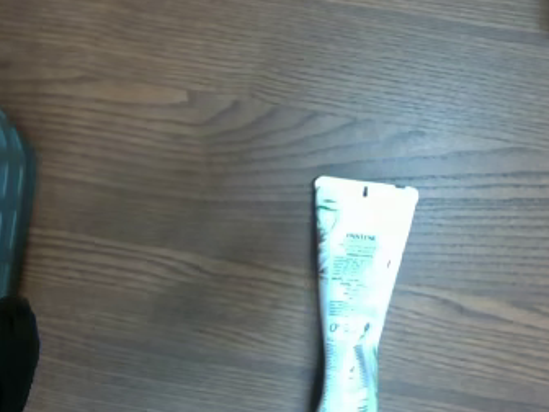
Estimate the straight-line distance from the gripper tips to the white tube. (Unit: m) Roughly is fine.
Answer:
0.30
